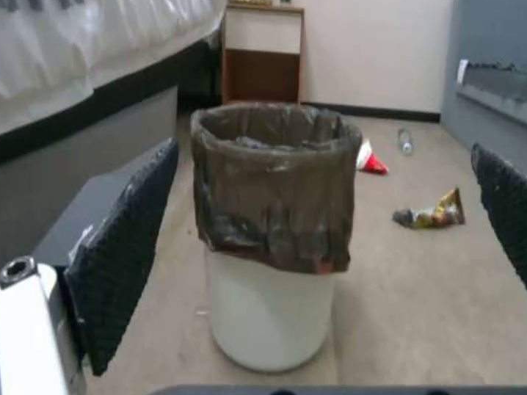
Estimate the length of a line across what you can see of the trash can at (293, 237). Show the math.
True size ≈ 20.1 cm
Endpoints: (200, 237), (350, 237)
Apparent size = 350 − 200 = 150 px
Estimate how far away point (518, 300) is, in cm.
68.6
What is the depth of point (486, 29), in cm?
169.9
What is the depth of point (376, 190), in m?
1.105
